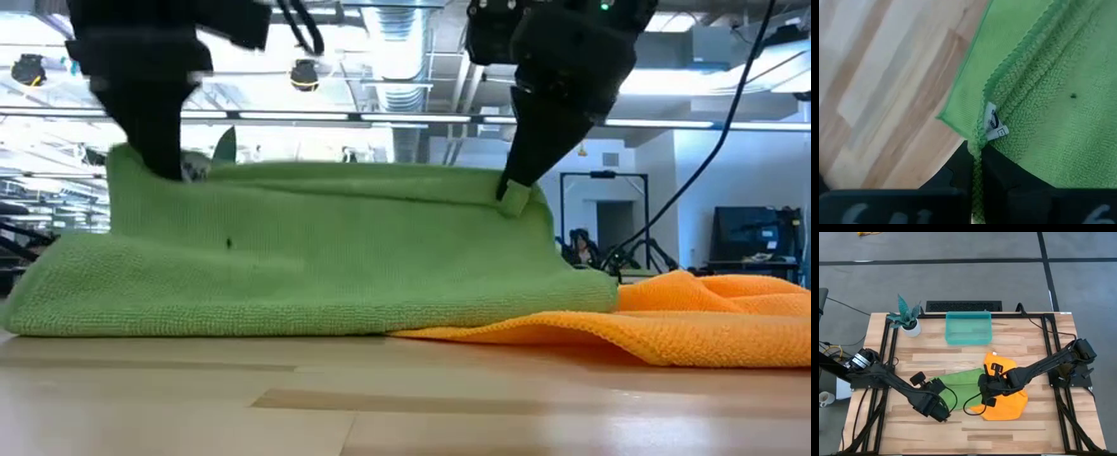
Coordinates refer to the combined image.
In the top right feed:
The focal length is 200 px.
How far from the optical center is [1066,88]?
0.153 metres

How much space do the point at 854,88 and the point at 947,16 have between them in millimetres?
162

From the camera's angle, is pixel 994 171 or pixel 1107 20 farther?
pixel 1107 20

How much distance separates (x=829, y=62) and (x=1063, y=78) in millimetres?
311

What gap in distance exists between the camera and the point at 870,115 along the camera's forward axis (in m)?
0.256

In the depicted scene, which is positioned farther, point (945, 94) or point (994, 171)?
point (945, 94)

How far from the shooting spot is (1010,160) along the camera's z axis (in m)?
0.080

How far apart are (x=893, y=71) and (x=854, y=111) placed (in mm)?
87

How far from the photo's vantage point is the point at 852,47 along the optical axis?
0.872 feet

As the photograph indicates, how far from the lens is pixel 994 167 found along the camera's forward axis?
7.4 centimetres

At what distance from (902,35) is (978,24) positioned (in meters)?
0.096

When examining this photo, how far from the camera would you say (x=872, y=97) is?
254 millimetres

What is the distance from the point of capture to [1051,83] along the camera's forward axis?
0.498ft

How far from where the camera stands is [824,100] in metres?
0.292

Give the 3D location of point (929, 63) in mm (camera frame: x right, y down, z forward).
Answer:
(-43, -53, 221)

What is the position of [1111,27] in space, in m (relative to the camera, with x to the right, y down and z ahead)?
(0.101, -0.060, 0.150)

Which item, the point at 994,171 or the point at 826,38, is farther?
the point at 826,38
